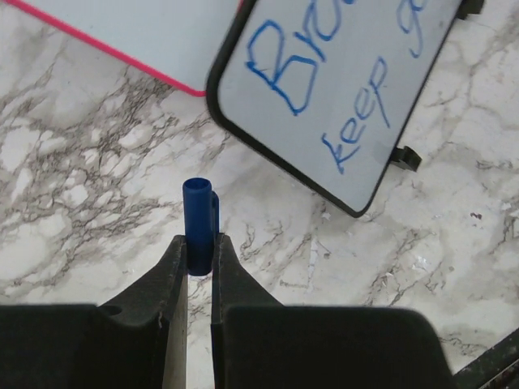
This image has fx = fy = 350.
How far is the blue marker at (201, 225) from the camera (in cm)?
13.8
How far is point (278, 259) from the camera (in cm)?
33.8
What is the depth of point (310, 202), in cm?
33.9
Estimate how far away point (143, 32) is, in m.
0.296
